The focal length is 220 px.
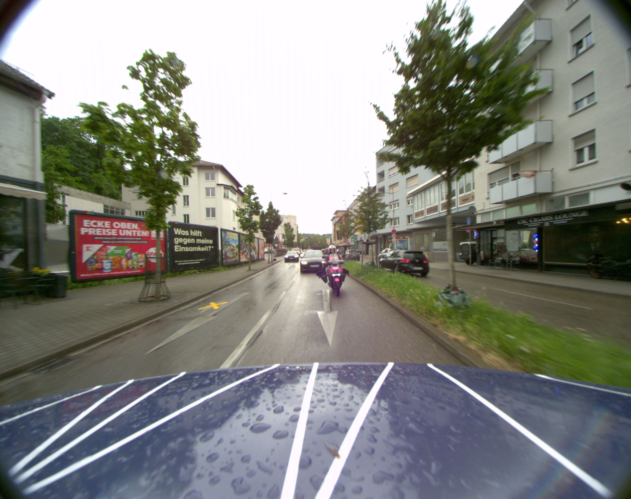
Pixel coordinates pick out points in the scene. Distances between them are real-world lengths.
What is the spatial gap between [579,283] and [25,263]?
71.0ft

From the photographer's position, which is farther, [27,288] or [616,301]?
[616,301]

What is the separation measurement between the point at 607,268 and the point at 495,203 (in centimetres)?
666

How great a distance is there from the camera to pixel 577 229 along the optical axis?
37.3 ft

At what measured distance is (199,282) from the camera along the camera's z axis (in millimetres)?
11477

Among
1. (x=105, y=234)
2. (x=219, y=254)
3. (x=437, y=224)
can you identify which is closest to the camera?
(x=105, y=234)

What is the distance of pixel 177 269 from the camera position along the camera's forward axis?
1262 centimetres

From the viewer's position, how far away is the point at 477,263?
63.8 ft

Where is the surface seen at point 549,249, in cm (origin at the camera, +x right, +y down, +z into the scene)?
(1328, -13, 1264)

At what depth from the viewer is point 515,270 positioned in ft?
48.4

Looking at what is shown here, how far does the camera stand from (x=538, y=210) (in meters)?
13.3

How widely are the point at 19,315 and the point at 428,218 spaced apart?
29938mm

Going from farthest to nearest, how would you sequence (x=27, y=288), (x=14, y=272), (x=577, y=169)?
(x=577, y=169) → (x=14, y=272) → (x=27, y=288)

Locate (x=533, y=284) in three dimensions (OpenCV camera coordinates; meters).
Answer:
(10.02, 1.51, 10.22)

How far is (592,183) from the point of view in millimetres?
10684

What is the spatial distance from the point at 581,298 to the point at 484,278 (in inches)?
209

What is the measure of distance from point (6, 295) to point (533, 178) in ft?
74.9

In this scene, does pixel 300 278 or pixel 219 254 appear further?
pixel 219 254

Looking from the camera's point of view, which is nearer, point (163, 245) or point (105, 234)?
point (105, 234)

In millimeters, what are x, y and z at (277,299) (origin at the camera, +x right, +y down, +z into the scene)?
(-1367, 1646, 7781)

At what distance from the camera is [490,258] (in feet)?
56.8

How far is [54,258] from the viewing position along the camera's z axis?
8.04 metres

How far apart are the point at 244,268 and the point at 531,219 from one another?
19.1 meters
